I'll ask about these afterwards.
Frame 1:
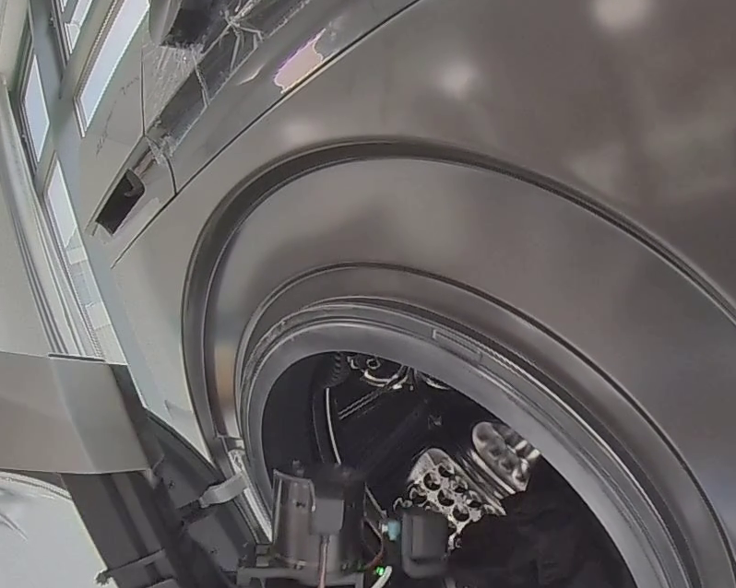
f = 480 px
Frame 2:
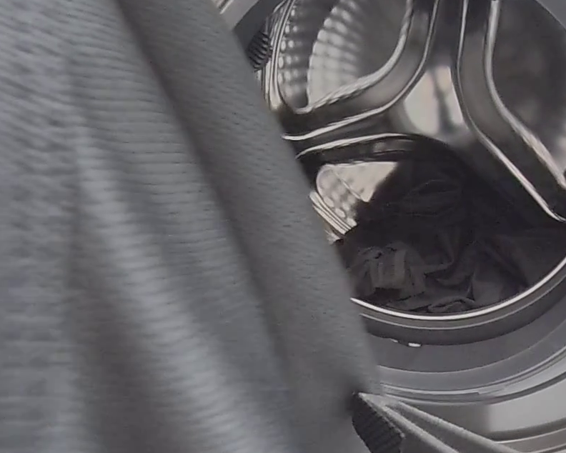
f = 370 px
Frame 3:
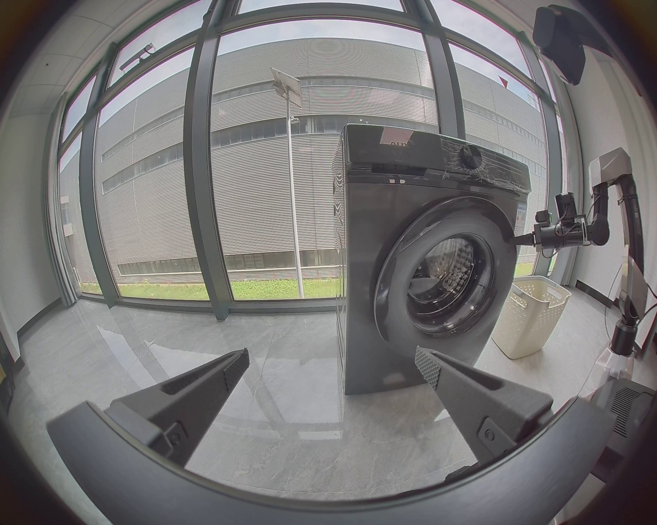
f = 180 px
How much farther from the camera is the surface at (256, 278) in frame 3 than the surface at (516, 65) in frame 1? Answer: 100.1 cm
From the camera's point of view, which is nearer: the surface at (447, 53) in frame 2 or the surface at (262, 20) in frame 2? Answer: the surface at (262, 20) in frame 2
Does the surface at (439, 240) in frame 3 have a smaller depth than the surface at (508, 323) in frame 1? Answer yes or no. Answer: no
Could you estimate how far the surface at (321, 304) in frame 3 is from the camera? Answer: 113.6 cm
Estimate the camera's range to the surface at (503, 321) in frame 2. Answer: 28.2 cm
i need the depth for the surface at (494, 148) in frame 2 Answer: 43.4 cm
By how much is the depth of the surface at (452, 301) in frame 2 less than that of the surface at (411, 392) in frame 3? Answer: 19.1 cm
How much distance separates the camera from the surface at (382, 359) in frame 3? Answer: 49.9 cm
